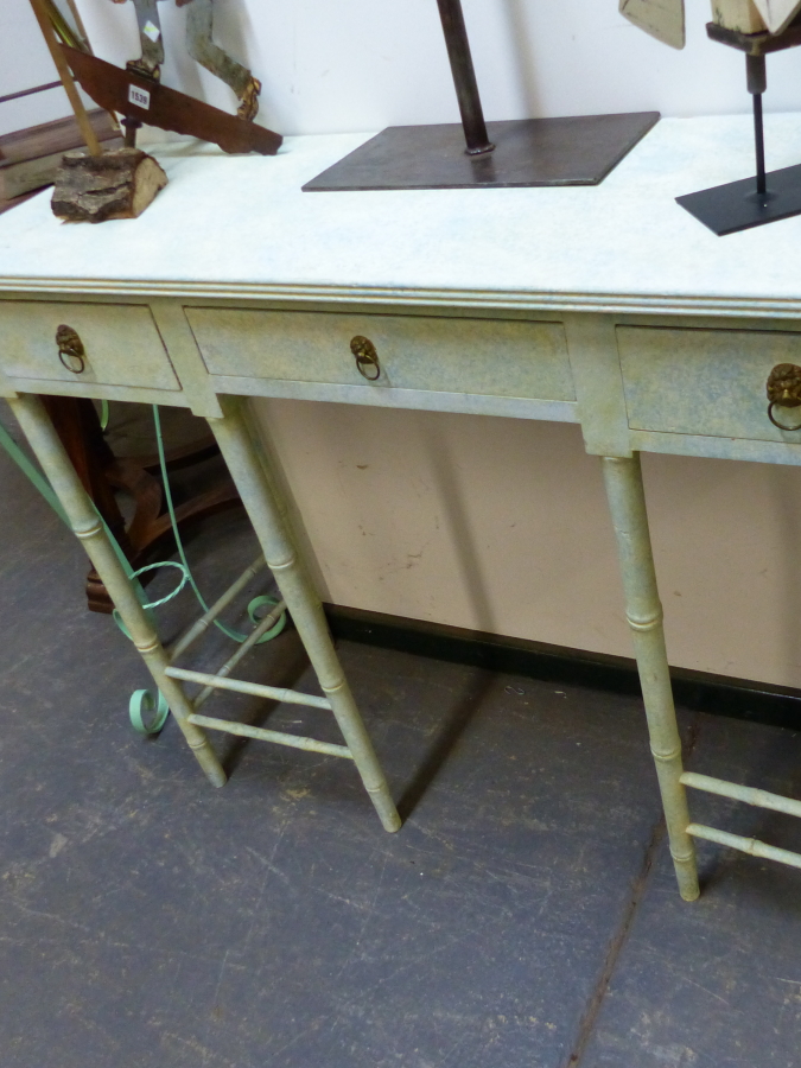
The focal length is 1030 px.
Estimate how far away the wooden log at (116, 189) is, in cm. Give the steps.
Edge pixels: (53, 190), (168, 181)
Physical span: about 15.6 cm
Span in the image = sqrt((168 - 53)^2 + (190 - 181)^2) = 115 px
Distance from the camera = focal length * physical span / span in the image = 1030 * 15.6 / 115 = 139.7 cm
